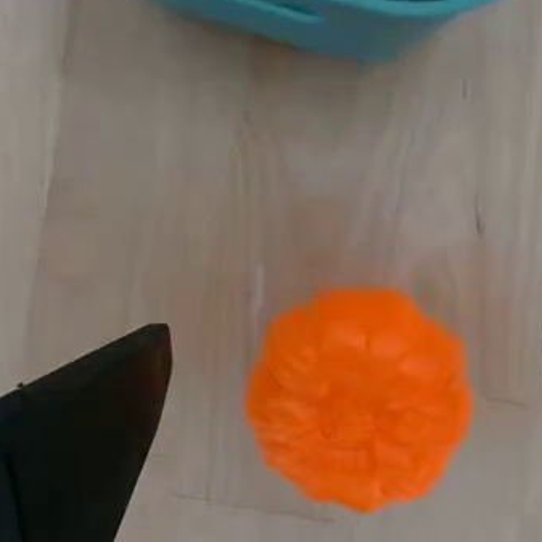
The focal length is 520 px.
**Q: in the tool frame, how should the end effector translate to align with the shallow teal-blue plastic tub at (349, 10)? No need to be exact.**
left: 0cm; up: 6cm

